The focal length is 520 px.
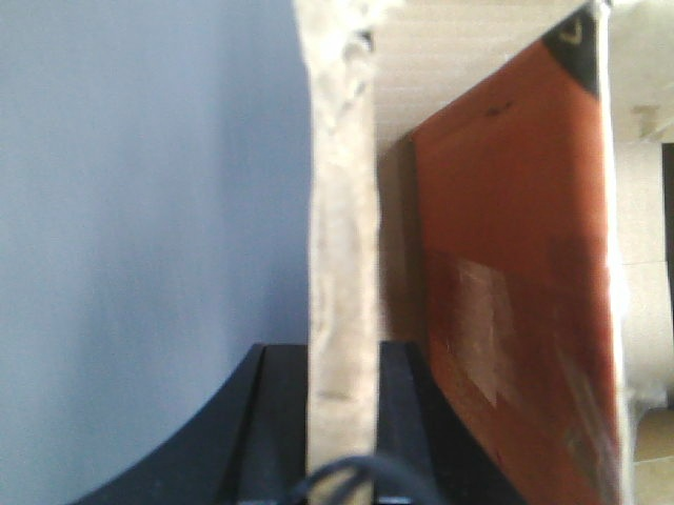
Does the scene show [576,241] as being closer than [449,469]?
No

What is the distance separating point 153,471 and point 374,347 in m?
0.034

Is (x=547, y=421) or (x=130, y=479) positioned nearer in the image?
(x=130, y=479)

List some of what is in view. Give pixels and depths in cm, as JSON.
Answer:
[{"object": "large box", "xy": [342, 264], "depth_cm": 7.2}, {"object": "brown panel", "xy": [506, 296], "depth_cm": 14.5}]

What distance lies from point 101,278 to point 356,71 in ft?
1.190

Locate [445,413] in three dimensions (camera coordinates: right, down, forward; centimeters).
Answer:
(2.0, 3.0, 8.5)

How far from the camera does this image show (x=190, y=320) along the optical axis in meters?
0.388

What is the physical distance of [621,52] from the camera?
123mm

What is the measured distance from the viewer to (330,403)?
7.3 centimetres

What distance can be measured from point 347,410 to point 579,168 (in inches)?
2.78

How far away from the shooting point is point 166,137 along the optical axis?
405 mm

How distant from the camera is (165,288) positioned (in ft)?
1.279

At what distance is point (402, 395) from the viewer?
0.089m

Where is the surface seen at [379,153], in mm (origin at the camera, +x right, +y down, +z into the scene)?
(30, -40, 274)

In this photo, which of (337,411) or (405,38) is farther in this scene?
(405,38)

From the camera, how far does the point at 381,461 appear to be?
0.238 ft

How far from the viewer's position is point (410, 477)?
0.070m

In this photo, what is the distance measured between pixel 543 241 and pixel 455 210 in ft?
0.216
